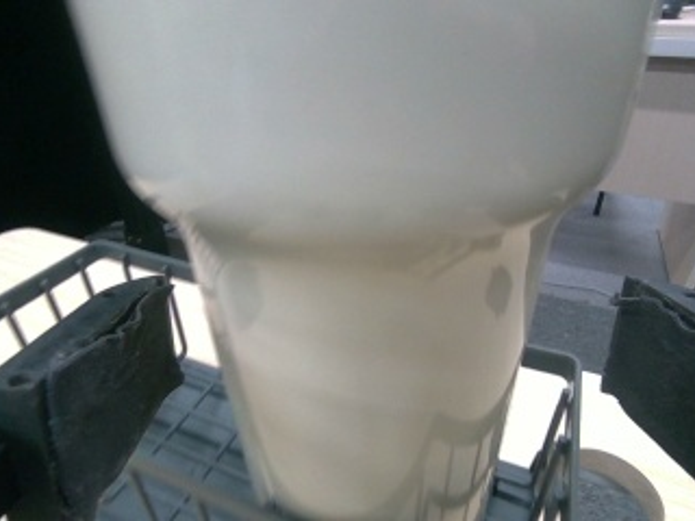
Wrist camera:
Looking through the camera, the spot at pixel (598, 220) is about one hundred eighty-nine centimetres away.
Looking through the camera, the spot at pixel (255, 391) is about ten centimetres away.
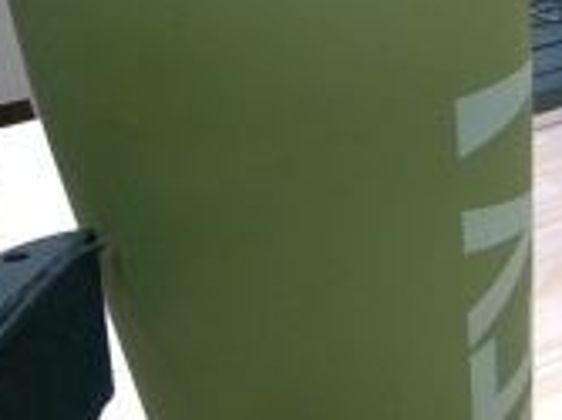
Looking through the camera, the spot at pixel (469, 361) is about ten centimetres away.
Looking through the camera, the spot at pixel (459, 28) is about eight centimetres away.
